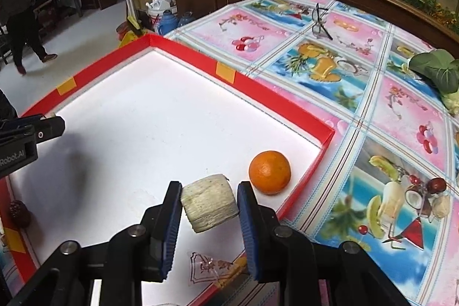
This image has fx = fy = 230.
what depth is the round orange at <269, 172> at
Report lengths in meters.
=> 0.146 m.
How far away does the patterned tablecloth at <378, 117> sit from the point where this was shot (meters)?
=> 0.202 m.
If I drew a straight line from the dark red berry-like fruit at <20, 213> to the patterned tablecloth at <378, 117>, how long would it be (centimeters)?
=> 36.4 cm.
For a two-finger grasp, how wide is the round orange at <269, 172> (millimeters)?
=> 30 mm.
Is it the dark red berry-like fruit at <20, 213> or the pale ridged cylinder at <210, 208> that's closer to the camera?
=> The pale ridged cylinder.
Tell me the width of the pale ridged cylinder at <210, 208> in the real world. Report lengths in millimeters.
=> 25 mm.
